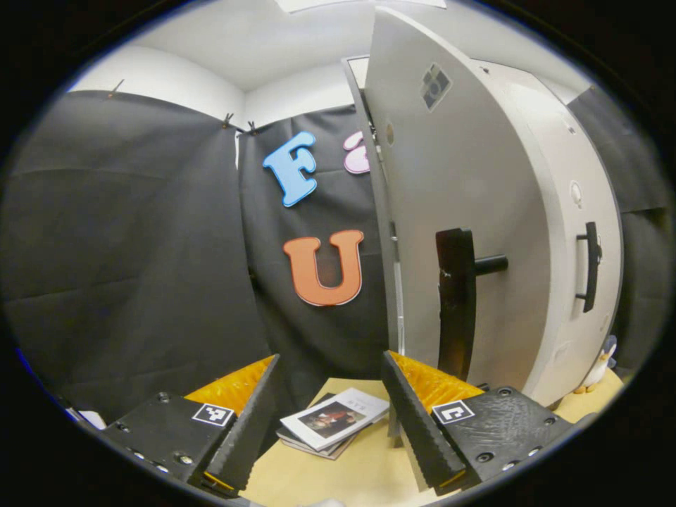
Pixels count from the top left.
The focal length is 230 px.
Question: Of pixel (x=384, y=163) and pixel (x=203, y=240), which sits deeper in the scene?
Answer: pixel (x=203, y=240)

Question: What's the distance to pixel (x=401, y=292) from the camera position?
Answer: 317 mm

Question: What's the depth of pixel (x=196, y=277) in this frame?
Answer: 678 mm

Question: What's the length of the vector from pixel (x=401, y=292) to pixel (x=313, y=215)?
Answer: 659 mm

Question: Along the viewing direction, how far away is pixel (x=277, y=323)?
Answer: 943 mm

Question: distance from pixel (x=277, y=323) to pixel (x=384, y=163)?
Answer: 883 mm

